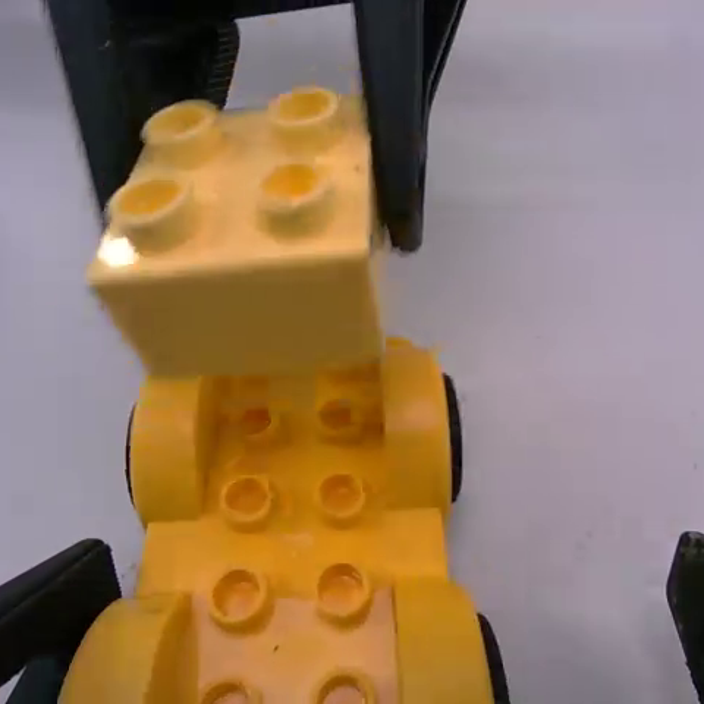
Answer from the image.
Determine whether the yellow lego block located at (231, 267) is narrower than 70 mm. -> Yes
Depth reading at the yellow lego block located at (231, 267)? -> 62 mm
